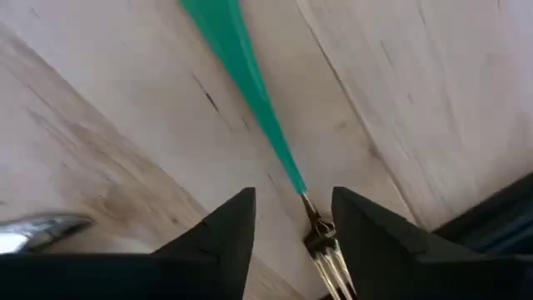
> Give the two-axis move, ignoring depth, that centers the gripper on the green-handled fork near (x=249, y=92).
left 19 mm and up 38 mm
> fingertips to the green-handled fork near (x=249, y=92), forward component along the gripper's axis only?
26 mm
